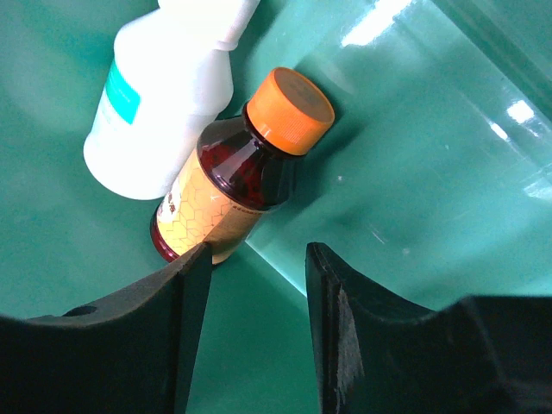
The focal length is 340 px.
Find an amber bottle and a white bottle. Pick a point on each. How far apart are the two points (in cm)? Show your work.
Amber bottle: at (228, 185), depth ≈ 12.5 cm
White bottle: at (159, 112), depth ≈ 12.2 cm
Gap in the image plane ≈ 3.6 cm
Depth gap = 12.5 - 12.2 = 0.3 cm
Distance = √(gap in the image plane² + depth gap²) = √(3.6² + 0.3²) = 3.6 cm
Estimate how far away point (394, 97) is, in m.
0.13
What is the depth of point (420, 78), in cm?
12.3
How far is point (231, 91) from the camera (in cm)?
13.7
